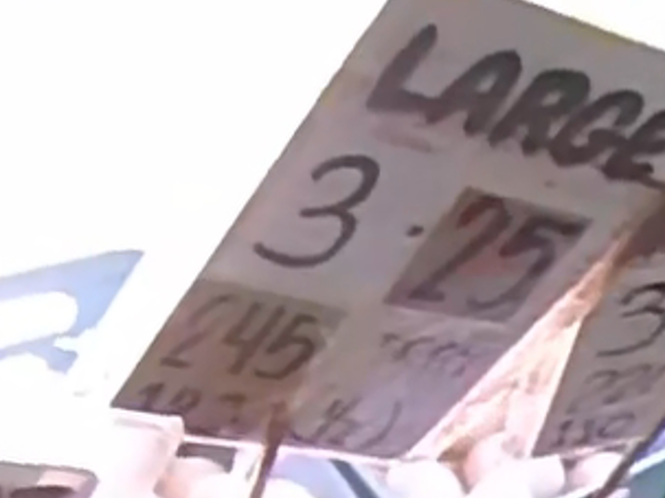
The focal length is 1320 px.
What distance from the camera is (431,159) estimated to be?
323 mm

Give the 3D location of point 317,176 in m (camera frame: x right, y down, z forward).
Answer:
(-0.004, -0.017, 0.317)

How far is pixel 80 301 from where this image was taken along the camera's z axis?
677mm

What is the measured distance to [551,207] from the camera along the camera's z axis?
0.347m

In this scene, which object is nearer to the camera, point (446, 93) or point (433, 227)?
point (446, 93)

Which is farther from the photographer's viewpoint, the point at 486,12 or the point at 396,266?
the point at 396,266

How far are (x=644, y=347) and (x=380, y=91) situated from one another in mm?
169

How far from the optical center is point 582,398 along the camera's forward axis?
17.83 inches

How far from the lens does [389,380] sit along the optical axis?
15.39 inches

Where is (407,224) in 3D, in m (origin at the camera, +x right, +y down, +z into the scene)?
(0.019, -0.006, 0.338)

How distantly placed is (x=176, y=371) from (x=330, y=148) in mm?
87

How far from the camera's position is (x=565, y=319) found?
1.271 feet

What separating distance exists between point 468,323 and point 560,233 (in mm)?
40

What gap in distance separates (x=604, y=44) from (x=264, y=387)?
13.8cm

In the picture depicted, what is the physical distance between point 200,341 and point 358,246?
0.168 ft

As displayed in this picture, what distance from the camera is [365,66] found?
0.959 ft

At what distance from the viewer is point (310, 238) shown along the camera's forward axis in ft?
1.089

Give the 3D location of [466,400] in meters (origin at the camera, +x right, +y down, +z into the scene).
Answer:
(0.042, 0.047, 0.412)

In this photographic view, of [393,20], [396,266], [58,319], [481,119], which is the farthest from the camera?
[58,319]

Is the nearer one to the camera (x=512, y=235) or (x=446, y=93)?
(x=446, y=93)

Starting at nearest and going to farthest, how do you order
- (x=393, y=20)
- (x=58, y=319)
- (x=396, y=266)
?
(x=393, y=20), (x=396, y=266), (x=58, y=319)

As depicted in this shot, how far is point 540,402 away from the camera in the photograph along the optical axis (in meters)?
0.450

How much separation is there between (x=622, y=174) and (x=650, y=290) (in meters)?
0.066
